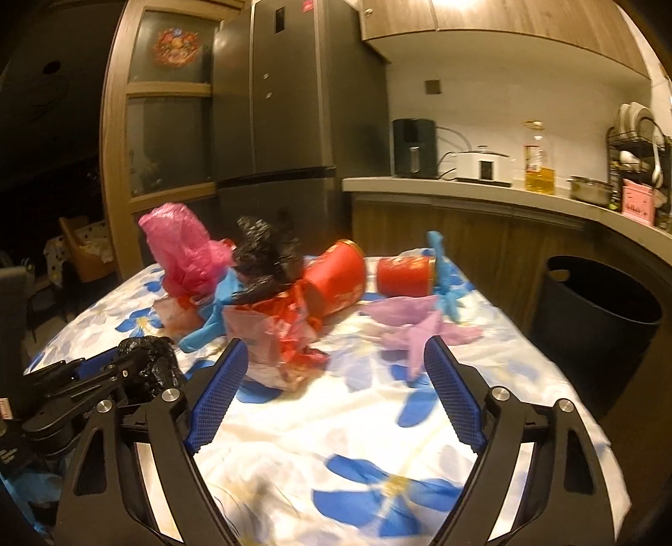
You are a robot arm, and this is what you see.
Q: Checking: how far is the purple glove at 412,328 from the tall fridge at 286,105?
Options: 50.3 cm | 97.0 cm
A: 97.0 cm
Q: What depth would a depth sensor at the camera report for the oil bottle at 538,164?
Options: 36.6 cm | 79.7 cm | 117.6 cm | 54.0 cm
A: 79.7 cm
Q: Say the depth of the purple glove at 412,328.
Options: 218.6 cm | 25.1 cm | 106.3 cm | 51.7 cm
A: 25.1 cm
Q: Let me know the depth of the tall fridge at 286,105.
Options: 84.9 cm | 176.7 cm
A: 84.9 cm
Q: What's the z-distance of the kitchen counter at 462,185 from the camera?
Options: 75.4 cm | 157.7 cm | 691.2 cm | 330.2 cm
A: 75.4 cm
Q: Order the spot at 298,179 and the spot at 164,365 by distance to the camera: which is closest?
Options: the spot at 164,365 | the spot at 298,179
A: the spot at 164,365
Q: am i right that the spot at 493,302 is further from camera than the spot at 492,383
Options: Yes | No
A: Yes
